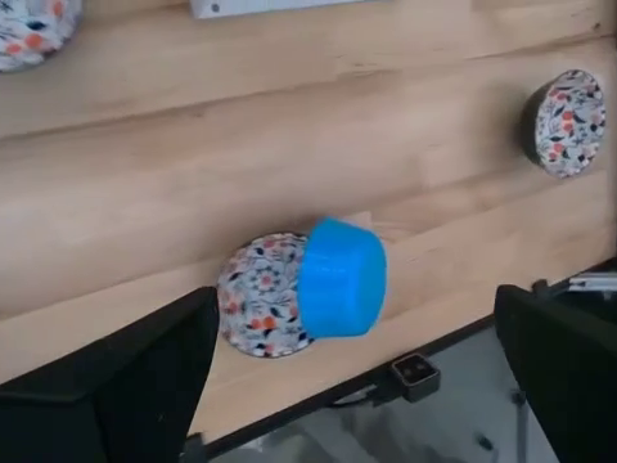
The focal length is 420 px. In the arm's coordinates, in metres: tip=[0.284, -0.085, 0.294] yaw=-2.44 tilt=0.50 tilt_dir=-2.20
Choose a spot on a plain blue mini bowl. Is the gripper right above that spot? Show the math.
Plain blue mini bowl: pixel (341, 277)
Spot straight below the gripper: (176, 188)
Error right in the image: about 0.112 m
Error up in the image: about -0.071 m
Image right, in the arm's axes = (cos(yaw), sin(yaw)) = (cos(-2.44), sin(-2.44)) = (-0.764, -0.645)
Image up, in the arm's axes = (-sin(yaw), cos(yaw)) = (0.645, -0.764)
Move = error right * image right + error up * image up = 0.112 * (-0.764, -0.645) + (-0.071) * (0.645, -0.764) = (-0.131, -0.018) m
Goal = tip + move = (0.284, -0.085) + (-0.131, -0.018) = (0.153, -0.103) m
Distance to move = sqrt((-0.131)^2 + (-0.018)^2) = 0.132 m
Lined up (within 0.02 m)? 0.132 >= 0.02, so no
